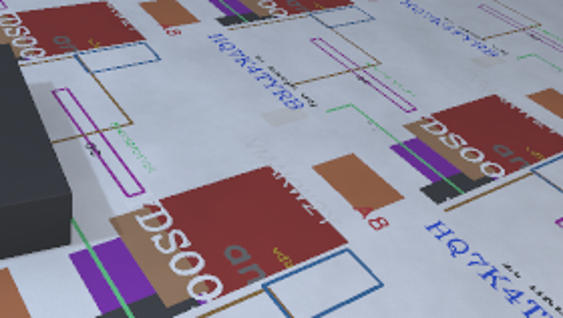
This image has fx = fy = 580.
**How do the spot at <288, 29> and the spot at <256, 294> compare, which is closer to the camera?**
spot at <256, 294>

**Which one is closer to the lens, the spot at <463, 71> or the spot at <143, 39>, in this image?**
spot at <143, 39>

**In three-dimensional space, how far apart are the spot at <256, 294> and the spot at <288, 29>, in inches? A rough figure will do. Just the number.**
11

